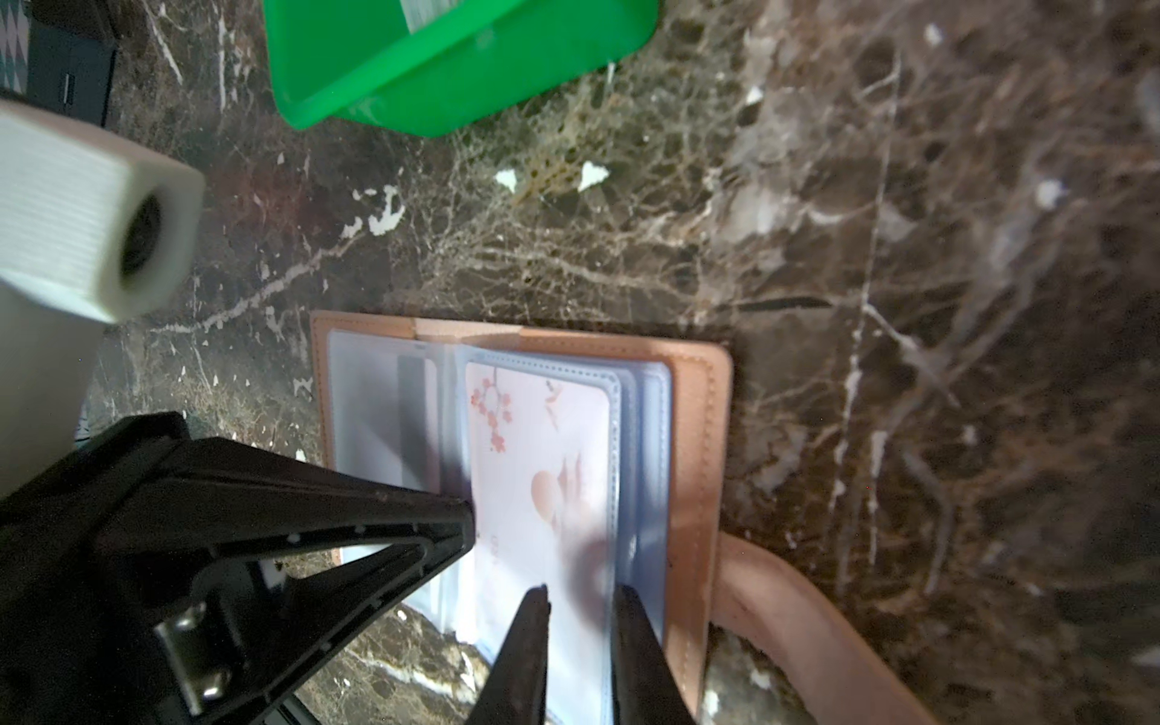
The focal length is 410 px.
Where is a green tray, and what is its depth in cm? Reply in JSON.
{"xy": [457, 81], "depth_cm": 9.2}
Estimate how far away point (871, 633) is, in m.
0.082
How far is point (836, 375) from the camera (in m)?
0.080
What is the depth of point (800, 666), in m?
0.085
